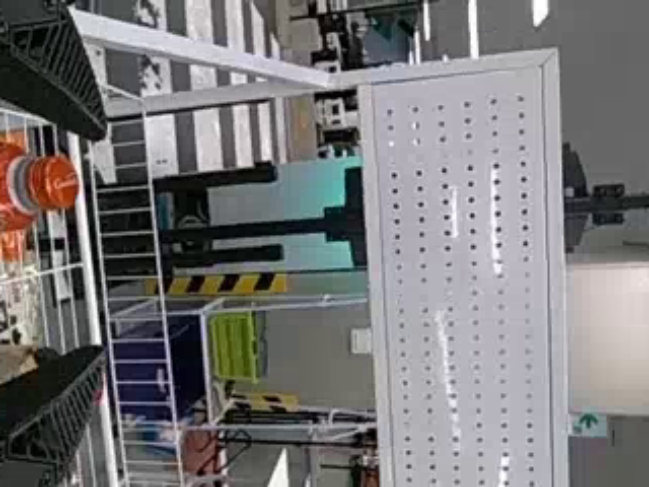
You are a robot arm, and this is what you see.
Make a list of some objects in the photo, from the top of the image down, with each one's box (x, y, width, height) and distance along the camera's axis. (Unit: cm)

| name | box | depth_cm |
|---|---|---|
| white perforated metal panel | [363, 67, 203, 420] | 44.6 |
| green plastic crate | [209, 312, 53, 72] | 194.5 |
| green exit sign | [570, 414, 38, 24] | 279.8 |

